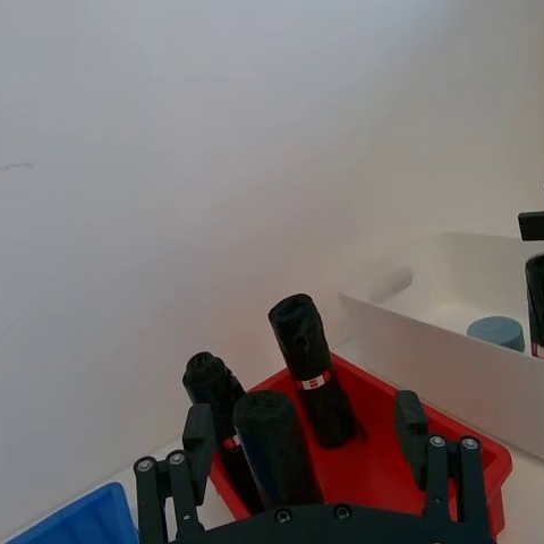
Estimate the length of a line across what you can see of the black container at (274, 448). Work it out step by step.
Real size ≈ 3.9 cm
Edge pixels: (246, 458), (305, 441)
Apparent size = √((305 − 246)² + (458 − 441)²) = 61 px
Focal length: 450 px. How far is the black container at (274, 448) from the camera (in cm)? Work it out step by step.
Depth = focal length × real size / apparent size = 450 × 3.9 / 61 = 28.8 cm
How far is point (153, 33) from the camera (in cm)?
45.1
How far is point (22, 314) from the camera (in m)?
0.436
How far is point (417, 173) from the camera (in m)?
0.650
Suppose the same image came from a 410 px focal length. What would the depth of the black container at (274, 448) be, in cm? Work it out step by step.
Depth = focal length × real size / apparent size = 410 × 3.9 / 61 = 26.2 cm
